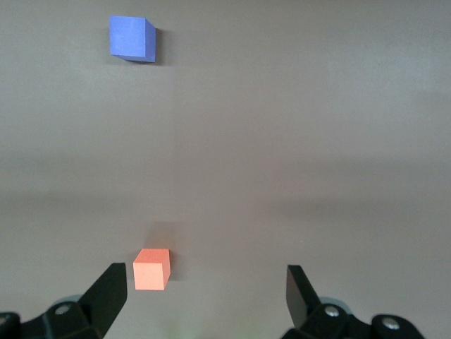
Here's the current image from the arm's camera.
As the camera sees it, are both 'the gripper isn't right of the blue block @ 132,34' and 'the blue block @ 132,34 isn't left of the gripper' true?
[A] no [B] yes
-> [A]
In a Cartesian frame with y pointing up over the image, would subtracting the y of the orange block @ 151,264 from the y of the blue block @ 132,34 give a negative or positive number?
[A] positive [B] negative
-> [A]
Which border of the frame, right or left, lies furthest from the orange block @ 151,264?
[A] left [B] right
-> [B]
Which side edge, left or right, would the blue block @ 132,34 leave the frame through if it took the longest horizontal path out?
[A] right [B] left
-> [A]
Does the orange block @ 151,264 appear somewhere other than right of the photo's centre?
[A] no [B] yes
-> [B]
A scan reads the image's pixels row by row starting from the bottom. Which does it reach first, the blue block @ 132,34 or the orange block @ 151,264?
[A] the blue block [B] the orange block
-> [B]
